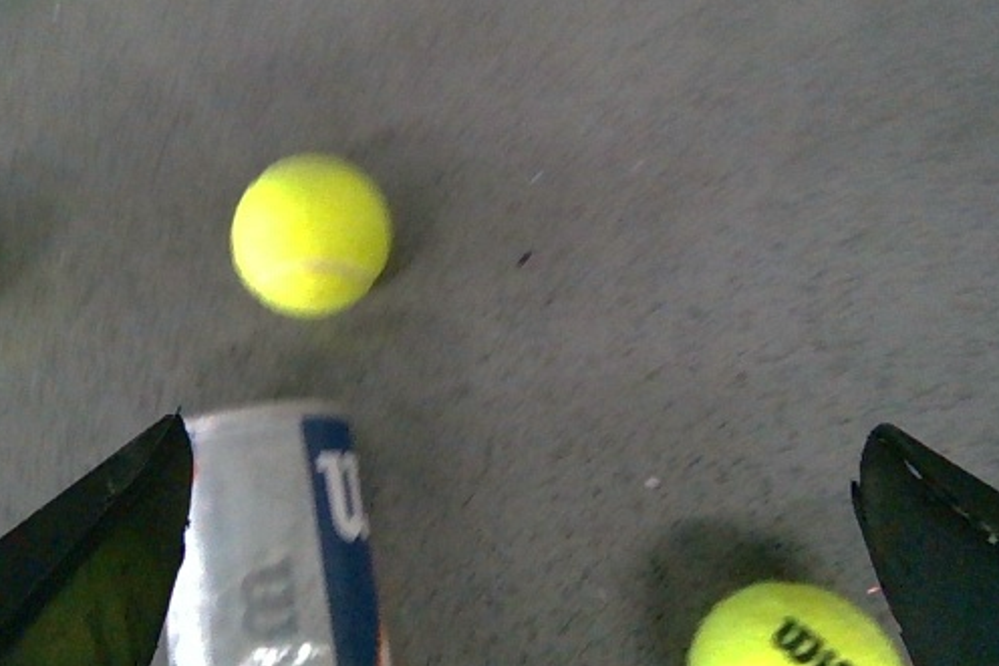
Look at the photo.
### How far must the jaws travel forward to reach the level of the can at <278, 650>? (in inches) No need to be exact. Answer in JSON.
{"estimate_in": 3}

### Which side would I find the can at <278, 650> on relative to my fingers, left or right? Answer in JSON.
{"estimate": "left"}

